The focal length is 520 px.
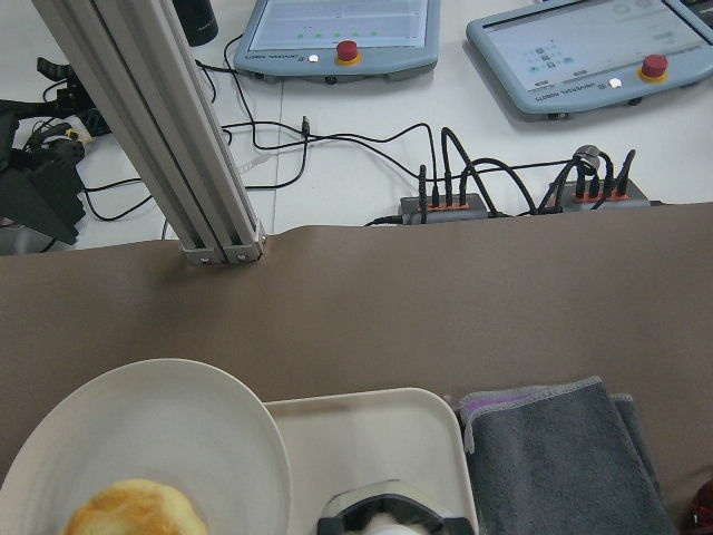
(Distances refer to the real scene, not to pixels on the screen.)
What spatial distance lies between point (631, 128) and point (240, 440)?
0.60 metres

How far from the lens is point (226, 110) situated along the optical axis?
74.2 centimetres

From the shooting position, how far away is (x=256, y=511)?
34.5 cm

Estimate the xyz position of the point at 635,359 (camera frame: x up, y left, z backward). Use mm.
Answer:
(-68, -212, -393)

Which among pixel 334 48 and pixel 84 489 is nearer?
pixel 84 489

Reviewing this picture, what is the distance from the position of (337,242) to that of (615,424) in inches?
10.36

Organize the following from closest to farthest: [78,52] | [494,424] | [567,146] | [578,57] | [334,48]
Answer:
1. [78,52]
2. [494,424]
3. [567,146]
4. [578,57]
5. [334,48]

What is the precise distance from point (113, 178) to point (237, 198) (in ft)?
1.23

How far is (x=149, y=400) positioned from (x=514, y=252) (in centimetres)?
31.9

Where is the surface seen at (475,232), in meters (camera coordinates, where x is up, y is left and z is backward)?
(0.034, -0.106, -0.467)

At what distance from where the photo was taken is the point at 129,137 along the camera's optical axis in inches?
13.51

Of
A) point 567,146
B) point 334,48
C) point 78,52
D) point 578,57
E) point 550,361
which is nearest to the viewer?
point 78,52

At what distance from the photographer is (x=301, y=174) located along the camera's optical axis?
66.4cm

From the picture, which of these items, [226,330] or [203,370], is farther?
[226,330]

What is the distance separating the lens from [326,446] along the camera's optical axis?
37.4cm

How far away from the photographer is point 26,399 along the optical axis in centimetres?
41.4

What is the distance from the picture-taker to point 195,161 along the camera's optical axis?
0.37 m

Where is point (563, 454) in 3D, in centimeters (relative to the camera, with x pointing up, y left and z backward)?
(-12.5, -14.1, -35.3)

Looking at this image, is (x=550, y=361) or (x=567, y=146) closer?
(x=550, y=361)

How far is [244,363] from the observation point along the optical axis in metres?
0.41

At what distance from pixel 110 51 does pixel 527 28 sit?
0.63 metres

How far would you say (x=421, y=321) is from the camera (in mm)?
424

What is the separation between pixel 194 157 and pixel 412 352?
8.61 inches
